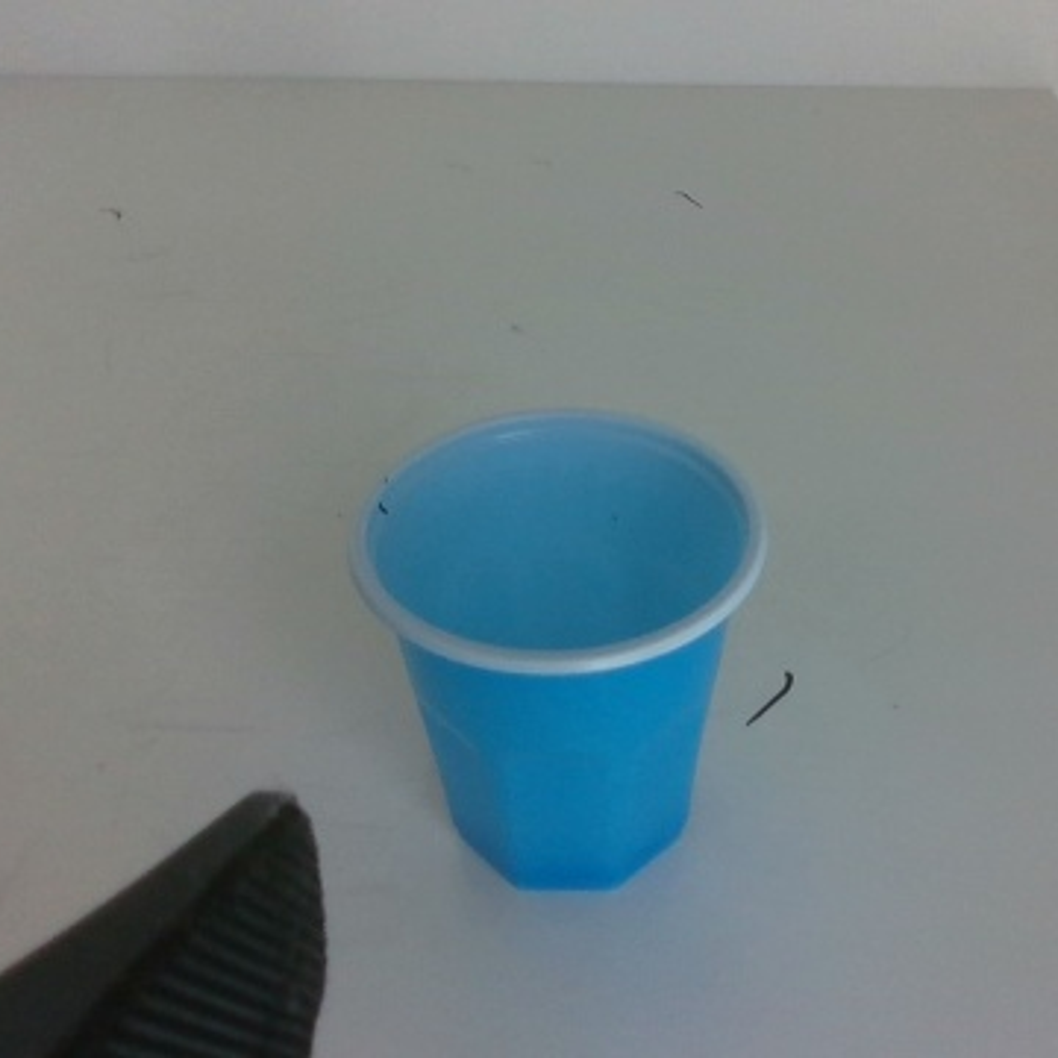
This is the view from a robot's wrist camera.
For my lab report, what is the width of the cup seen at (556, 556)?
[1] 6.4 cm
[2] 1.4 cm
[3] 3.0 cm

1

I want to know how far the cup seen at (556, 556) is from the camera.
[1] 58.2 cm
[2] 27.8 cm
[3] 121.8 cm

2

